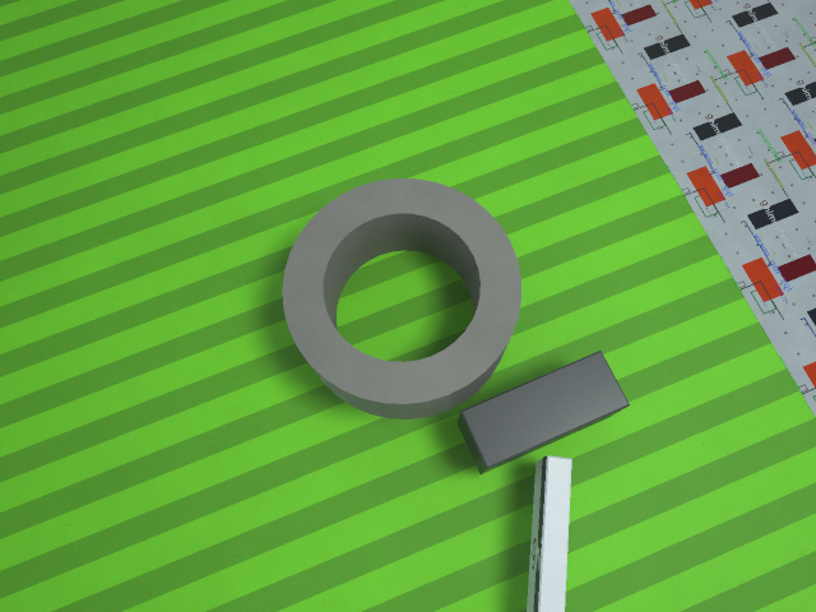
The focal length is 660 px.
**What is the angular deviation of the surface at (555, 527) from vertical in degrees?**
roughly 90°

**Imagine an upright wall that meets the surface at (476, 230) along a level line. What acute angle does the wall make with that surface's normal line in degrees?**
roughly 0°

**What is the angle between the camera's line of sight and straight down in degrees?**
roughly 18°

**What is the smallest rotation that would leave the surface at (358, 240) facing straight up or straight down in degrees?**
roughly 90°

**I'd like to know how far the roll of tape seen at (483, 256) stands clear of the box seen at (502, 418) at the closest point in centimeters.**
roughly 0.8cm

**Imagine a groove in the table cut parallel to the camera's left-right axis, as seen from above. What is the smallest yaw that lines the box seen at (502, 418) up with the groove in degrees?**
roughly 23°

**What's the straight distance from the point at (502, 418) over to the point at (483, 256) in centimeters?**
roughly 7.8cm

